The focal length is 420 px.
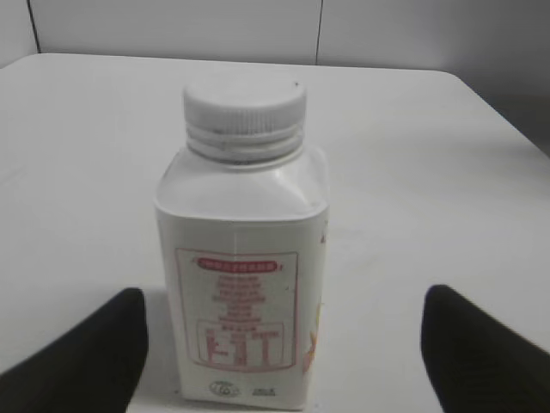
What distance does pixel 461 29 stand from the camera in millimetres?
617

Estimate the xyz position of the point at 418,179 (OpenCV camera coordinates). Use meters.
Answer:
(0.130, -0.014, 0.392)

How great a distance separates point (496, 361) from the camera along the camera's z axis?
83 millimetres

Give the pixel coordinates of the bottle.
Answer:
(242, 285)

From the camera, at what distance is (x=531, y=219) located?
36.0 centimetres

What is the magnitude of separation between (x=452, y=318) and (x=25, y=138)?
0.417 m

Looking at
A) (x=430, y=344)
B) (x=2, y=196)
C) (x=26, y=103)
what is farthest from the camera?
(x=26, y=103)

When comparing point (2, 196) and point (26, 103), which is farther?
point (26, 103)

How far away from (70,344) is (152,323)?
15.8 centimetres

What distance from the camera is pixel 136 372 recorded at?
0.112 metres

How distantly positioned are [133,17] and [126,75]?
0.425 feet

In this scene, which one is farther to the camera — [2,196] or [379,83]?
[379,83]

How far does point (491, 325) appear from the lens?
0.094 meters

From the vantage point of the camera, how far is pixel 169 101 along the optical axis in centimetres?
50.0

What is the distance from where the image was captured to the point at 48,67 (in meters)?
0.529

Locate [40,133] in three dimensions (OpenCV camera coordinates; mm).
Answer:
(-227, -58, 409)

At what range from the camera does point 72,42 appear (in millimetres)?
637

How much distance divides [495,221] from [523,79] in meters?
0.421
